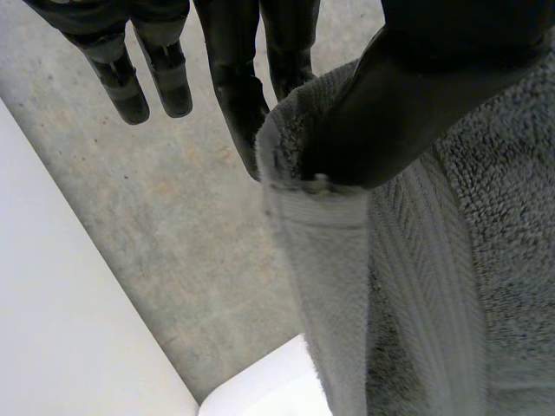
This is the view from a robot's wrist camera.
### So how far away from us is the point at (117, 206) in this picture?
I'd estimate 68.8 centimeters.

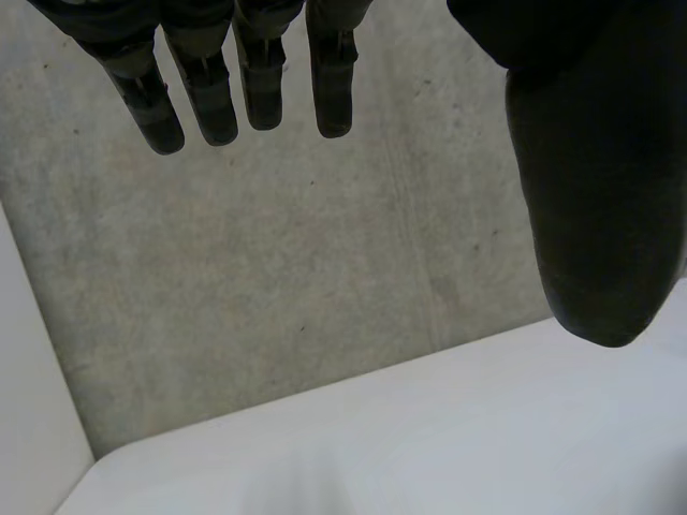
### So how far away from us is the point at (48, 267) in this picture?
I'd estimate 61.1 centimeters.

